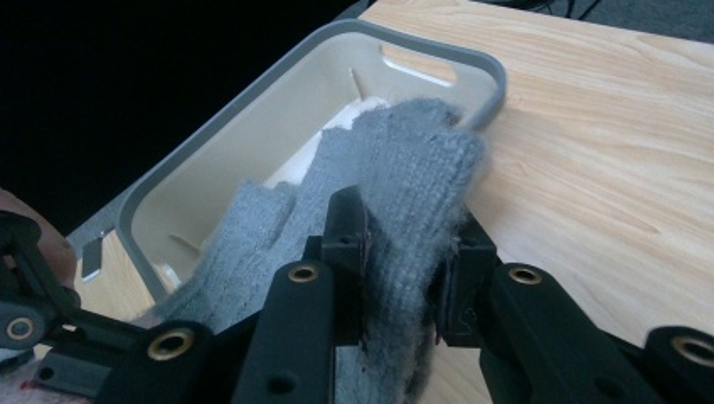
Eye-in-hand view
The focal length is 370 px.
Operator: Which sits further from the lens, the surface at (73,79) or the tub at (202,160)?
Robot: The surface at (73,79).
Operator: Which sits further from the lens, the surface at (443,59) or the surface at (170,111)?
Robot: The surface at (170,111).
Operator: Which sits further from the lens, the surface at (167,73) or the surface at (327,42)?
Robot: The surface at (167,73).
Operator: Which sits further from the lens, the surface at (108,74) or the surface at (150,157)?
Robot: The surface at (150,157).
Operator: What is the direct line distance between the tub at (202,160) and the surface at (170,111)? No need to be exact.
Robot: 1.23 meters.
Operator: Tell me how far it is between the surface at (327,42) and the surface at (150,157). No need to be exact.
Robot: 1.30 meters.
